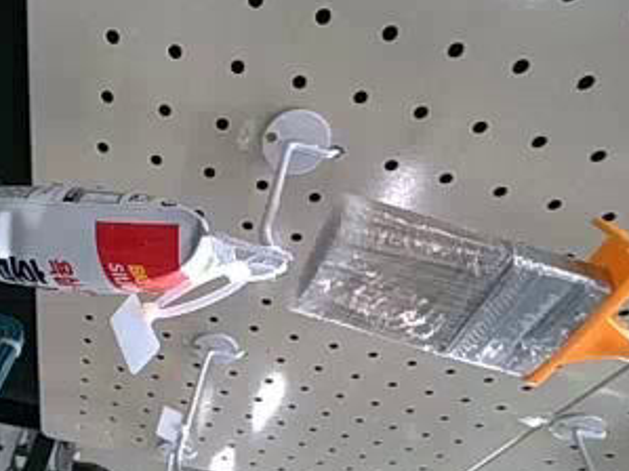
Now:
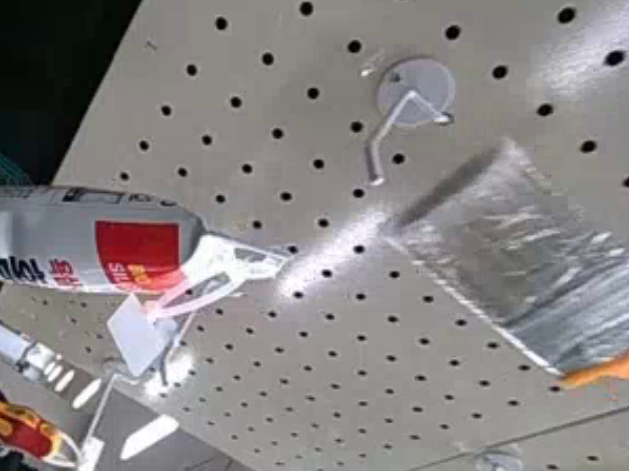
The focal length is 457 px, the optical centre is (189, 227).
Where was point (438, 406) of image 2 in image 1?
[484, 391]
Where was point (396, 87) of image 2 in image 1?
[277, 144]
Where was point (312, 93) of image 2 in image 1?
[209, 173]
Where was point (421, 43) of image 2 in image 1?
[278, 101]
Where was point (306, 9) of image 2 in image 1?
[167, 110]
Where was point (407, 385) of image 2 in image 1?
[439, 384]
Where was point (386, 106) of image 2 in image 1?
[275, 162]
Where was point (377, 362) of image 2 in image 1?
[401, 371]
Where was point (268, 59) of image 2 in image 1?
[158, 160]
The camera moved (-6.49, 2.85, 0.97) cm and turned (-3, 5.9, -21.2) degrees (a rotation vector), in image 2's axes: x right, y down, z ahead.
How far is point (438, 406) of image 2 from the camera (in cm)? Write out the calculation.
Match in image 1: (484, 391)
Lens distortion: small
With the camera's turn undone = (484, 391) rotated by (3, -5.9, 21.2) degrees = (349, 437)
Disparity in x = 349 − 438 = -89 px
Pixels from centre = 349 − 189 = 160 px
Depth = (focal length × move right − pixels from centre × move ahead) ÷ disparity = (457 × (-6.49) − 160 × 0.97) ÷ (-89) = (-2965.93 − 155.2) ÷ (-89) = -3121.13 ÷ (-89) = 35.1 cm
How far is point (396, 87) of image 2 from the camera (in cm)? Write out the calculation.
Match in image 1: (277, 144)
Lens distortion: small
With the camera's turn undone = (277, 144) rotated by (3, -5.9, 21.2) degrees = (259, 150)
Disparity in x = 259 − 396 = -137 px
Pixels from centre = 259 − 189 = 70 px
Depth = (focal length × move right − pixels from centre × move ahead) ÷ disparity = (457 × (-6.49) − 70 × 0.97) ÷ (-137) = (-2965.93 − 67.9) ÷ (-137) = -3033.83 ÷ (-137) = 22.1 cm
